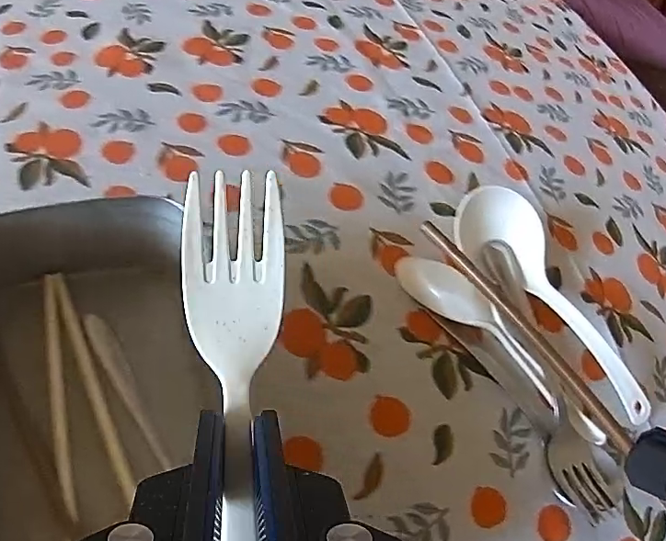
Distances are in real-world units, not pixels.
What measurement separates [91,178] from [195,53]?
14.7 centimetres

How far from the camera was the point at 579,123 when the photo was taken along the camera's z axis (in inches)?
18.67

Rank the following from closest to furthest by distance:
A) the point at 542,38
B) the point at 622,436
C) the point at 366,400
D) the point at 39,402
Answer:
the point at 39,402 < the point at 366,400 < the point at 622,436 < the point at 542,38

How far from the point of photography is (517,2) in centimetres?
60.9

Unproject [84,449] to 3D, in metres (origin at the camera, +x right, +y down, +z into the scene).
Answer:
(-0.105, 0.078, 0.218)

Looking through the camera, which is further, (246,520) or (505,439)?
(505,439)

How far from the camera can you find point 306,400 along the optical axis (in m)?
0.261

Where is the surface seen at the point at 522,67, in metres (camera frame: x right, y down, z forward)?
(0.189, -0.195, 0.504)

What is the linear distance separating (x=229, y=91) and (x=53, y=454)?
0.267 meters

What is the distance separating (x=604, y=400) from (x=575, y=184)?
182 millimetres

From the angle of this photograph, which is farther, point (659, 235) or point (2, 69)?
point (659, 235)

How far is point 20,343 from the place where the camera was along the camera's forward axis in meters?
0.235

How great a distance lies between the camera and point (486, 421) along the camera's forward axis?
0.916 feet

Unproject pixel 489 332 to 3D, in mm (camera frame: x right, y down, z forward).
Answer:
(88, 34, 308)

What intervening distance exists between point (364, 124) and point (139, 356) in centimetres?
22.9

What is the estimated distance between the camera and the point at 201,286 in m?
0.141

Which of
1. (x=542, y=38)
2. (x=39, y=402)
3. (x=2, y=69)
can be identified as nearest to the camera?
(x=39, y=402)

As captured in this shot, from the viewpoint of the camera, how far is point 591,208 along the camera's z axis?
0.405 m

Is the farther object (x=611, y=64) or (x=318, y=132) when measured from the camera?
(x=611, y=64)

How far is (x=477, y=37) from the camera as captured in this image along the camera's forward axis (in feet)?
1.699

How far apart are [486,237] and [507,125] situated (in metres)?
0.145

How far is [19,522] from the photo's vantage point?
0.192 m

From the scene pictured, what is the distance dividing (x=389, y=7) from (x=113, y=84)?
0.285 meters
